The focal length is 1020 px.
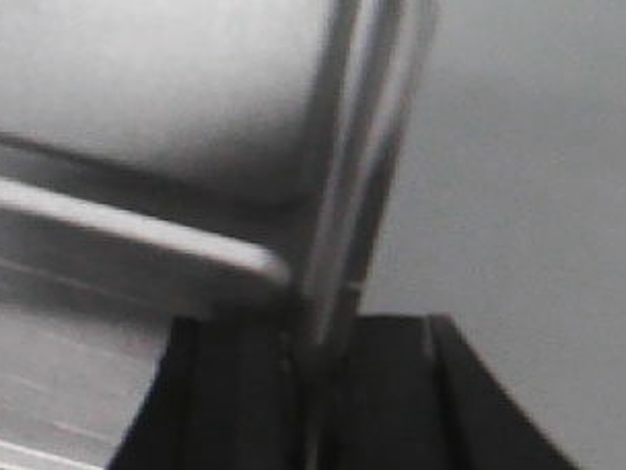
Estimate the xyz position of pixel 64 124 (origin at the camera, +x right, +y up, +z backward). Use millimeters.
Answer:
(-29, 13, -118)

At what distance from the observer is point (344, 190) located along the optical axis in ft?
0.381

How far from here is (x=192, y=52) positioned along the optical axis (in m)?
0.115

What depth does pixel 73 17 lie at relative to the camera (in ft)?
0.378

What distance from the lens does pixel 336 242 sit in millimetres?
117

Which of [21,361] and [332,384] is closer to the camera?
[332,384]

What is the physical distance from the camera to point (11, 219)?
12.2cm

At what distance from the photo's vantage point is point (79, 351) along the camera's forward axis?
0.433 feet

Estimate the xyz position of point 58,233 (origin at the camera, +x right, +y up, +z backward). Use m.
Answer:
(-0.030, 0.000, -0.122)

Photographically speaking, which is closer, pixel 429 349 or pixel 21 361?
pixel 429 349

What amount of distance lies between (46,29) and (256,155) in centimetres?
2.8

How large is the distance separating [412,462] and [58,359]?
57 millimetres

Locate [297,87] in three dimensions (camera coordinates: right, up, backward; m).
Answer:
(-0.002, 0.017, -0.115)

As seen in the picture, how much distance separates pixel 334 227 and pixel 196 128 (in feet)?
0.065

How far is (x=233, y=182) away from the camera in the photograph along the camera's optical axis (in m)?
0.119

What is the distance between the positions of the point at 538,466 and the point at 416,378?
0.066ft

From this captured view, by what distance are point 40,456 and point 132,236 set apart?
4.2cm

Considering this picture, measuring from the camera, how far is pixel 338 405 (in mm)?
106

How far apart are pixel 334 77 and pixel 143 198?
0.088 feet

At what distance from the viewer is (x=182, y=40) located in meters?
0.115
